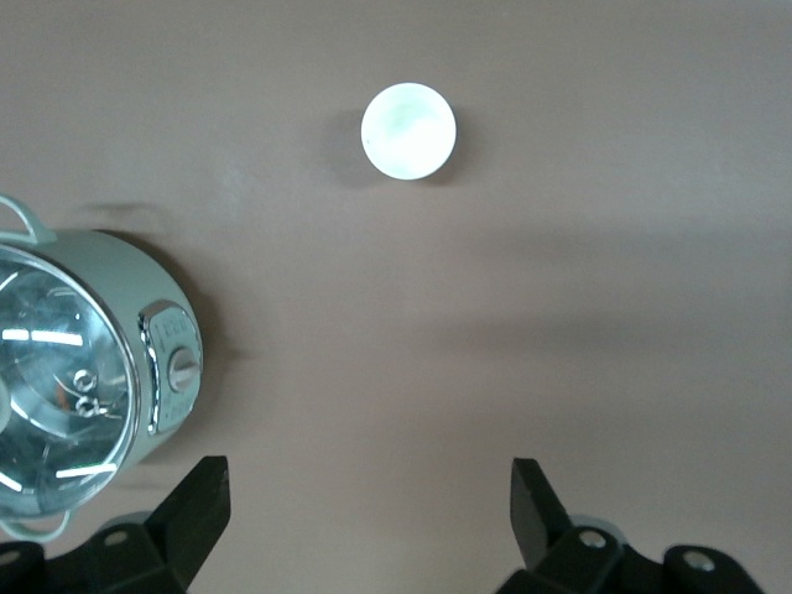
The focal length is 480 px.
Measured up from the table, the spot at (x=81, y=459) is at 8.4cm.
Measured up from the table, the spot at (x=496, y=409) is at 0.0cm.
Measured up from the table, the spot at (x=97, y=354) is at 6.4cm.
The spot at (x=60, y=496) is 11.9cm above the table.
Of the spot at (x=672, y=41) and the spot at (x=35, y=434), the spot at (x=35, y=434) is higher.
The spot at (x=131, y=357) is 13.3cm above the table.
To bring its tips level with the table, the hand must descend 34.5cm.
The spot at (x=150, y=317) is 10.0cm above the table.
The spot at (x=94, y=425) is 6.5cm above the table.
